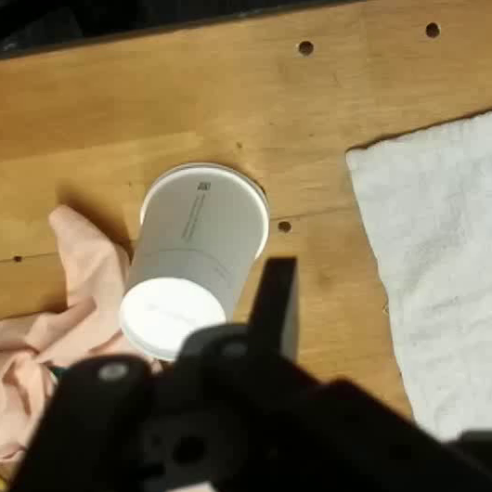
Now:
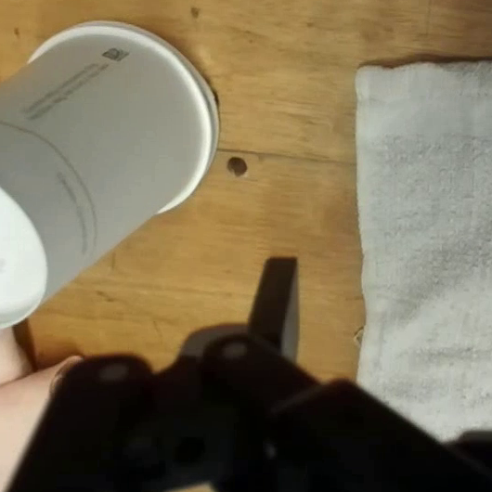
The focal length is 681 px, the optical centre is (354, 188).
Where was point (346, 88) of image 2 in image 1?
[341, 165]
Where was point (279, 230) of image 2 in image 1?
[320, 258]
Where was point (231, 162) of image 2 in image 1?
[281, 225]
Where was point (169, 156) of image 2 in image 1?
[251, 236]
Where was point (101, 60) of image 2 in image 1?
[199, 193]
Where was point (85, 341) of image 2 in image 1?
hidden
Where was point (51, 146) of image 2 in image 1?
[204, 255]
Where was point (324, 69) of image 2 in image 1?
[325, 157]
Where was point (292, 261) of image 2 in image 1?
on the gripper
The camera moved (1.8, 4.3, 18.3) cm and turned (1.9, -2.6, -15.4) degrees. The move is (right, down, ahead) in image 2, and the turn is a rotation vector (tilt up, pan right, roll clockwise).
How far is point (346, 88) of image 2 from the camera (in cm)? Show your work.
Match in image 1: (341, 165)
Lens distortion: small
Corrected for the turn = (341, 165) rotated by (-1.9, 2.6, 15.4) degrees = (375, 189)
Shift in y = 189 - 88 = 101 px
Pixels from centre = 189 - 188 = 1 px
Depth = (focal length * move down - pixels from centre * move ahead) / shift = (681 * 4.3 - 1 * 18.3) / 101 = (2928.3 - 18.3) / 101 = 2910 / 101 = 28.8 cm
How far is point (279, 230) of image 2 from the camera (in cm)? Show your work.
Match in image 1: (320, 258)
Lens distortion: small
Corrected for the turn = (320, 258) rotated by (-1.9, 2.6, 15.4) degrees = (330, 273)
Shift in x = 330 - 279 = 51 px
Pixels from centre = 330 - 354 = -24 px
Depth = (focal length * move right - pixels from centre * move ahead) / shift = (681 * 1.8 - (-24) * 18.3) / 51 = (1225.8 - (-439.2)) / 51 = 1665 / 51 = 32.6 cm
